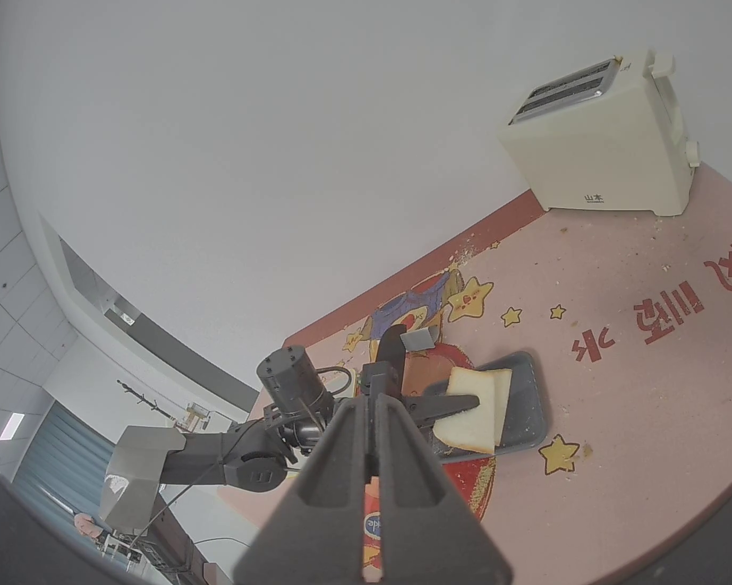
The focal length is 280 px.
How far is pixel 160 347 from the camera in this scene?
2.727 m

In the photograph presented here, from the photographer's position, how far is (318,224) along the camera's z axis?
2.063ft

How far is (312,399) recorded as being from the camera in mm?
261

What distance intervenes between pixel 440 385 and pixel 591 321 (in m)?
0.204

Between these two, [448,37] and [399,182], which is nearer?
[448,37]

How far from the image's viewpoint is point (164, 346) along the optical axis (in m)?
2.736

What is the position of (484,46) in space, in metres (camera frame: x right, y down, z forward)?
(0.180, -0.369, 0.293)

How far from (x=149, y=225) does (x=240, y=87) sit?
2.202 ft

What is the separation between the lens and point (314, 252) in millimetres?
701

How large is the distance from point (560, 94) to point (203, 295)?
4.037 ft

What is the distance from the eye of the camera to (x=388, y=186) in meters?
0.518

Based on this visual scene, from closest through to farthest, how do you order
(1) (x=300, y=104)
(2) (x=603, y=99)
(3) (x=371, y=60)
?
(2) (x=603, y=99)
(3) (x=371, y=60)
(1) (x=300, y=104)

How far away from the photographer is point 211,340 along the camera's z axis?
52.63 inches

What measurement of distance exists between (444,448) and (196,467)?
26.7cm

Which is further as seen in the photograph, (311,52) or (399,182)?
(399,182)

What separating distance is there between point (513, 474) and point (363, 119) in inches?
21.70

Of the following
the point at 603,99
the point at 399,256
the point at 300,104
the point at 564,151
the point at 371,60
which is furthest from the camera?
the point at 399,256

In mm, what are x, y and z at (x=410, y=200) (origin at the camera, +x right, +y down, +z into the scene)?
(91, -184, 528)

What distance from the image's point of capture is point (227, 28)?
1.085ft

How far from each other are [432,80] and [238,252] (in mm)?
686

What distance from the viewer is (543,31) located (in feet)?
0.810

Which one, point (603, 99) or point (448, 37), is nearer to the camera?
point (603, 99)

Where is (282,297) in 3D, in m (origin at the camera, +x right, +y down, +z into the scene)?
(-0.271, 0.019, 0.879)
